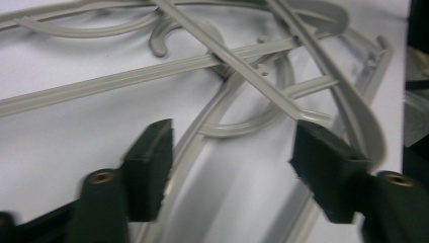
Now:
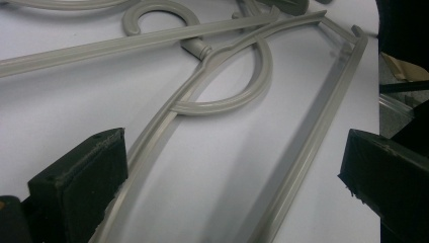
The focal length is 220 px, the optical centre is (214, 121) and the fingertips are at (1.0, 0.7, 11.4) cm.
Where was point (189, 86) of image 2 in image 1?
[215, 108]
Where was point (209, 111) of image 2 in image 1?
[234, 134]
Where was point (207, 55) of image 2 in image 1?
[232, 74]
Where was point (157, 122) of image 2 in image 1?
[187, 143]
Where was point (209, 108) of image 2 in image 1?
[234, 131]
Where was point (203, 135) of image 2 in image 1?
[228, 156]
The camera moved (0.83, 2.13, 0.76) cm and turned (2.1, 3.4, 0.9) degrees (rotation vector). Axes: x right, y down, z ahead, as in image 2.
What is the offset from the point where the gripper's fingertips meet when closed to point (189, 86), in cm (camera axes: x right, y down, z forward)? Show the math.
Match in image 1: (215, 108)
Lens distortion: small
Corrected for the turn = (215, 108) rotated by (-2.1, -3.4, -0.9) degrees = (202, 116)
Parallax in y = 116 − 86 = 30 px
Pixels from centre = 116 − 121 = -5 px
Depth = (focal length × move down − pixels from centre × move ahead) ÷ parallax = (220 × 2.13 − (-5) × 0.76) ÷ 30 = (468.6 − (-3.8)) ÷ 30 = 472.4 ÷ 30 = 15.7 cm
Right of the camera = (x − centre x) × depth ÷ focal length = (189 − 214) × 15.7 ÷ 220 = -1.8 cm
Down from the camera = (y − centre y) × depth ÷ focal length = (86 − 121) × 15.7 ÷ 220 = -2.5 cm
From the fingertips = (right, down, depth) − fingertips = (-1.8, -2.5, 15.7) − (1.0, 0.7, 11.4) = (-2.8, -3.2, 4.3) cm
If I closed now, would that point be between the fingertips? no
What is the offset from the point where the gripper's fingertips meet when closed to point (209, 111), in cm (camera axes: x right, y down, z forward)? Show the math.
Match in image 1: (234, 134)
Lens distortion: small
Corrected for the turn = (234, 134) rotated by (-2.1, -3.4, -0.9) degrees = (221, 142)
Parallax in y = 142 − 111 = 31 px
Pixels from centre = 142 − 121 = 21 px
Depth = (focal length × move down − pixels from centre × move ahead) ÷ parallax = (220 × 2.13 − 21 × 0.76) ÷ 31 = (468.6 − 15.96) ÷ 31 = 452.64 ÷ 31 = 14.6 cm
Right of the camera = (x − centre x) × depth ÷ focal length = (209 − 214) × 14.6 ÷ 220 = -0.3 cm
Down from the camera = (y − centre y) × depth ÷ focal length = (111 − 121) × 14.6 ÷ 220 = -0.7 cm
From the fingertips = (right, down, depth) − fingertips = (-0.3, -0.7, 14.6) − (1.0, 0.7, 11.4) = (-1.3, -1.4, 3.2) cm
If I closed now, would that point be between the fingertips? no
